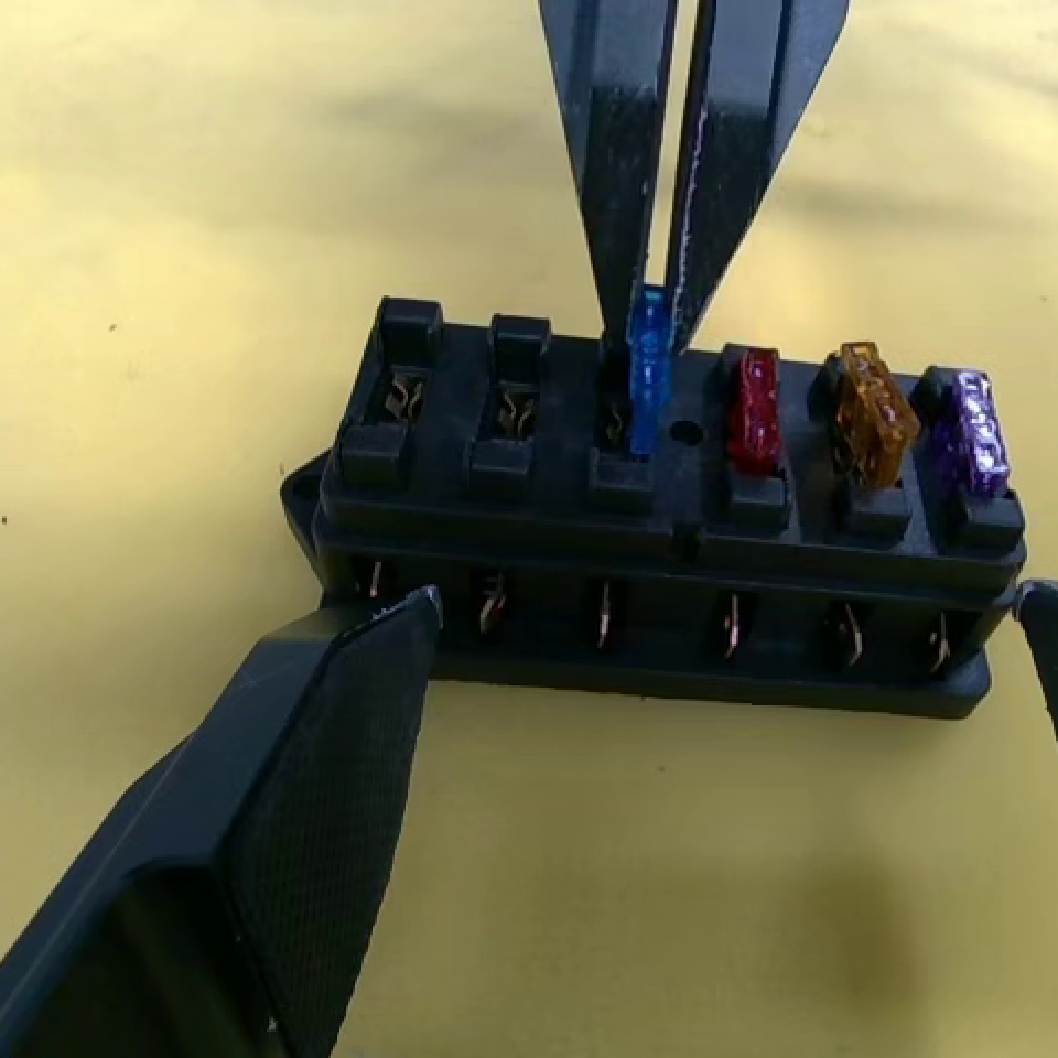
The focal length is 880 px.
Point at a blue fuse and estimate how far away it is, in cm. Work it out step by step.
Position in the image: (649, 336)
Opposite edges: (650, 287), (650, 452)
Size in pixels = 452 - 287 = 165 px
True size: about 2.0 cm
Distance = focal length * true size / size in pixels = 880 * 2.0 / 165 = 10.7 cm
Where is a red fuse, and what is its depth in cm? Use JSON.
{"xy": [757, 441], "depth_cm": 10.9}
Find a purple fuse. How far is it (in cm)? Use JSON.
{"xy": [966, 430], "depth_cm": 11.5}
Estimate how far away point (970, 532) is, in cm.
10.9
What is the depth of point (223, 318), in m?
0.16
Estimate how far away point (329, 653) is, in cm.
7.5
